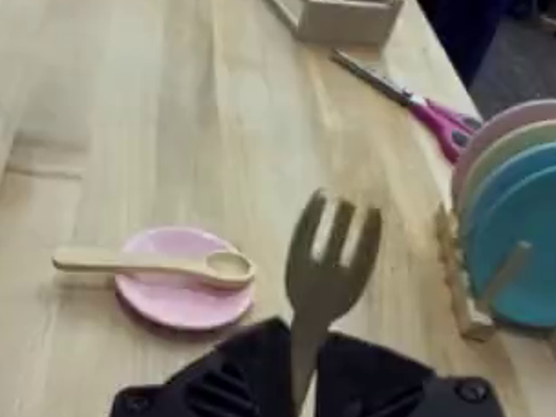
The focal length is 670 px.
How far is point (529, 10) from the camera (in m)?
3.710
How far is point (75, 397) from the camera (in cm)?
31.6
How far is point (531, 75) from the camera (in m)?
3.189
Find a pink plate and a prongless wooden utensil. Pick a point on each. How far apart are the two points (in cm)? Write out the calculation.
Pink plate: at (174, 300), depth ~ 36.6 cm
Prongless wooden utensil: at (224, 269), depth ~ 38.2 cm
Gap across the image ~ 3.1 cm
Depth gap = 38.2 - 36.6 = 1.6 cm
Distance = sqrt(gap across the image**2 + depth gap**2) = sqrt(3.1**2 + 1.6**2) = 3.5 cm
